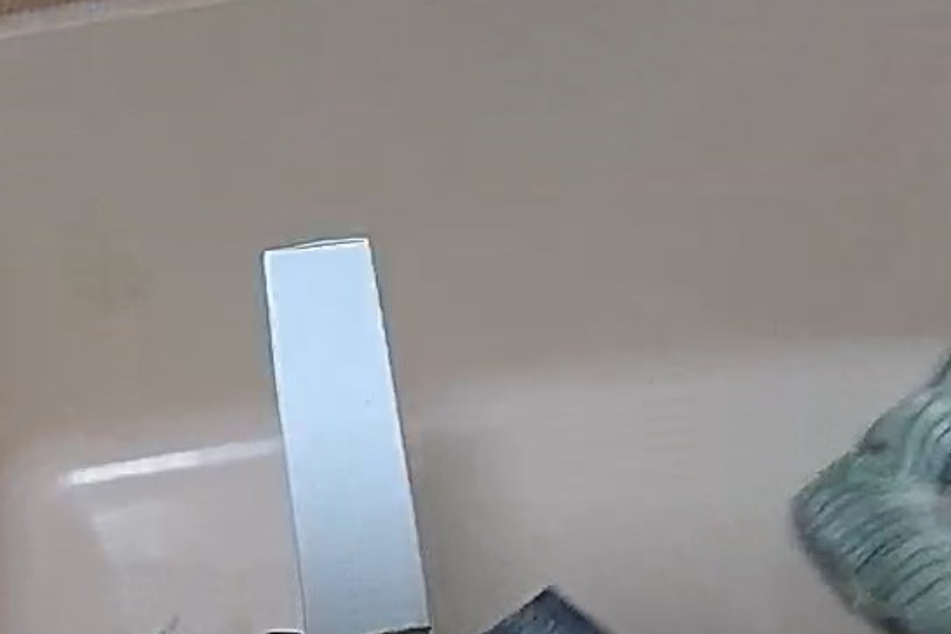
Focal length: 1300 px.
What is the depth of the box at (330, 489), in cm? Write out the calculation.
Actual span ≈ 1.4 cm
Opposite edges: (288, 496), (409, 478)
Span in the image = √((409 - 288)² + (496 - 478)²) = 122 px
Depth = focal length × actual span / span in the image = 1300 × 1.4 / 122 = 14.9 cm
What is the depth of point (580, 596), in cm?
28.2
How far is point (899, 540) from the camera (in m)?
0.26
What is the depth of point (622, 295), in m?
0.30
